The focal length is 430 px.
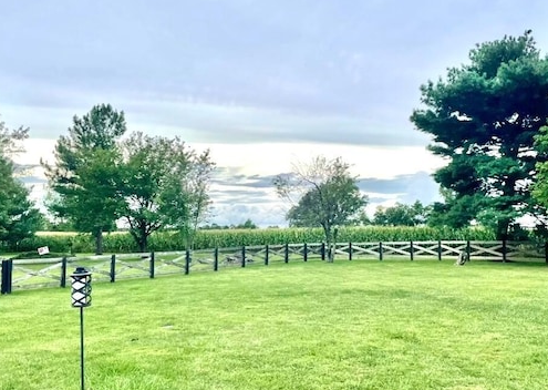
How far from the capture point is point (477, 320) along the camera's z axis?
6.76 metres

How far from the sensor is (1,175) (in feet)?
95.5

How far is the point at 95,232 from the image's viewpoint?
27988 millimetres

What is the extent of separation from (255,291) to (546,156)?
669 inches

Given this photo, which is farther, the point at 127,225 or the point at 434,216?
the point at 127,225

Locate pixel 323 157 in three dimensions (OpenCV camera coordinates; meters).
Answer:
(2.66, -1.95, 22.84)

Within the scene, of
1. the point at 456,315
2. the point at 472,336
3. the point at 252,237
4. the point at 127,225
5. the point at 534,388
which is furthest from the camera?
the point at 252,237

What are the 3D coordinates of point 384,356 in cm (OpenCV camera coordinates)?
(131, 190, 495)

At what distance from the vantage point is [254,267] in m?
17.9

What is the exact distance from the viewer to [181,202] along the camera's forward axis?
84.0 feet

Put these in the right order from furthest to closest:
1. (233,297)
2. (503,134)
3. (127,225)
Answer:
(127,225)
(503,134)
(233,297)

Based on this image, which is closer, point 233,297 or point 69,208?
point 233,297

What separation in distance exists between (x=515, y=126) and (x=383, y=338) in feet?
64.7

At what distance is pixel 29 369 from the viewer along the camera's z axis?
4.86 metres

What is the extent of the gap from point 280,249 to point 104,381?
16.3 meters

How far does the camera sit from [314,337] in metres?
5.90

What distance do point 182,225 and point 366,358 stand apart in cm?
2184

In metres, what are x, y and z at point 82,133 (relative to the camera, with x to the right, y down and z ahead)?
(-15.87, -5.07, 37.18)

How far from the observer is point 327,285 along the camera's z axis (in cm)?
1183

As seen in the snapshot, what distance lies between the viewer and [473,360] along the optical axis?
4683 mm

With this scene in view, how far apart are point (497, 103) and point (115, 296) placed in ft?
64.4

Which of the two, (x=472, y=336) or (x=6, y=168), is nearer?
(x=472, y=336)

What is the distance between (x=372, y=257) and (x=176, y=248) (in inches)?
592
